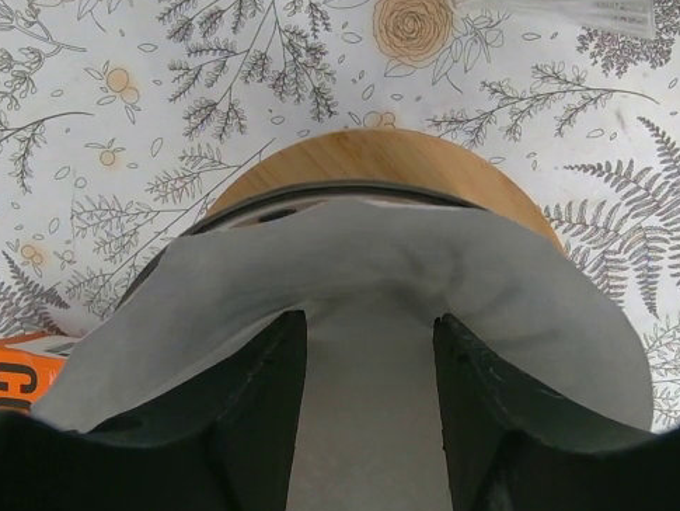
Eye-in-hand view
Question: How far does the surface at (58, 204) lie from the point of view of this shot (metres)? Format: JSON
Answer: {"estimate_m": 0.32}

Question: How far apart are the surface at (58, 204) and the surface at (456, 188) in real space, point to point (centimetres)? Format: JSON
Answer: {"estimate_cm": 26}

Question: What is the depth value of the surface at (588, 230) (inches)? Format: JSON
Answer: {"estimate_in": 11}

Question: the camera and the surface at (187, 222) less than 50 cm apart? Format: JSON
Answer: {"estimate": true}

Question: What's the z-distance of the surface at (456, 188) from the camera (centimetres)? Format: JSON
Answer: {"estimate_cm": 15}

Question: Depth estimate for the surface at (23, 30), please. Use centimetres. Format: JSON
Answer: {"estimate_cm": 30}

